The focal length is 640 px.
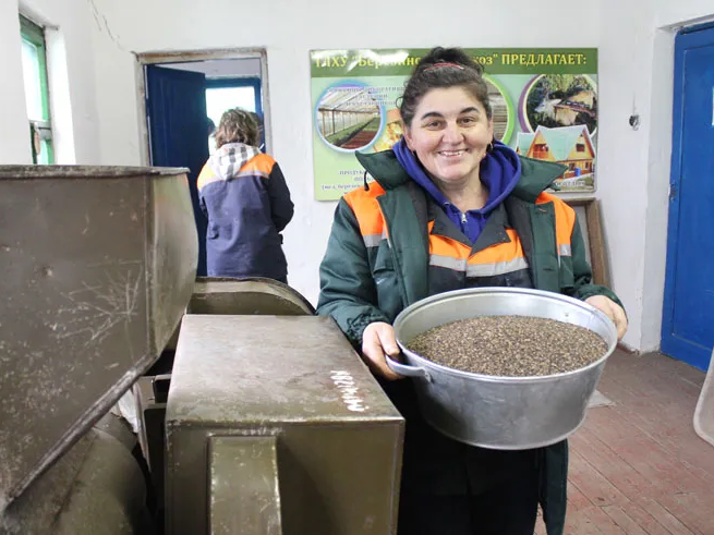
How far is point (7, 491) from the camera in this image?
0.57 meters

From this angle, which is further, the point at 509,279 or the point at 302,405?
the point at 509,279

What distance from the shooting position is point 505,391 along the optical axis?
0.92 meters

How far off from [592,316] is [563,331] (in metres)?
0.07

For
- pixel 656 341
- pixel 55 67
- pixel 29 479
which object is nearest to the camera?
pixel 29 479

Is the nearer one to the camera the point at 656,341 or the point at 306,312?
the point at 306,312

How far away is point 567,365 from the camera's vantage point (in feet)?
3.32

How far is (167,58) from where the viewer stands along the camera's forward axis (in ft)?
13.7

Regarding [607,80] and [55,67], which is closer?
[55,67]

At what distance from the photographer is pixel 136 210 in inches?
23.1

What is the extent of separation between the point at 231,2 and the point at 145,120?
96 cm

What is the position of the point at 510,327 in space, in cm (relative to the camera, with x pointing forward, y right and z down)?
(117, 28, 11)

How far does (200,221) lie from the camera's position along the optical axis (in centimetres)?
493

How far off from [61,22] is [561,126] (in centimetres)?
316

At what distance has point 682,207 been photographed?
3.79 metres

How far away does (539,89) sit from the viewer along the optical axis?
431cm

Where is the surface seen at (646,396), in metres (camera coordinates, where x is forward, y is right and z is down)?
(3.38, 1.55, 0.69)

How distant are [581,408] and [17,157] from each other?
2.40m

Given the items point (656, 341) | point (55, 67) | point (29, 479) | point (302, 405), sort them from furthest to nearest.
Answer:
point (656, 341), point (55, 67), point (302, 405), point (29, 479)

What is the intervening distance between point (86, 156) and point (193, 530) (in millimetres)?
3485

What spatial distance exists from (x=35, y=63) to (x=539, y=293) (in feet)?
9.93

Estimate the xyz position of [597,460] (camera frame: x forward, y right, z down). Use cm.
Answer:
(273, 104, 83)

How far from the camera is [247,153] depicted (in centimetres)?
339
